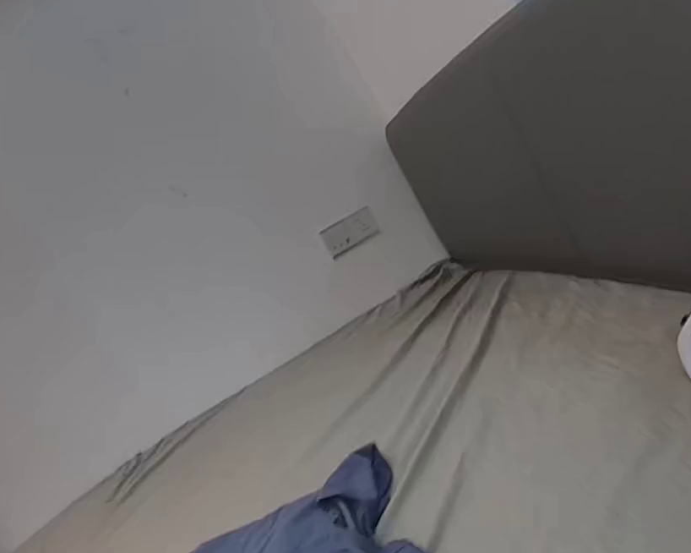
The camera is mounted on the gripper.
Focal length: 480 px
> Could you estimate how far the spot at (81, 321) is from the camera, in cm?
Its depth is about 142 cm.
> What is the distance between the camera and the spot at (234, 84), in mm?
Its depth is about 1472 mm.
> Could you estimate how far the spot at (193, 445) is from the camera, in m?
Roughly 1.21 m.
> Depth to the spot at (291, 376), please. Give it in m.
It's 1.30 m away.
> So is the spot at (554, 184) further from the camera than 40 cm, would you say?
Yes.
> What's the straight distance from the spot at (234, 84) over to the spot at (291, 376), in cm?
Best guess: 94 cm.
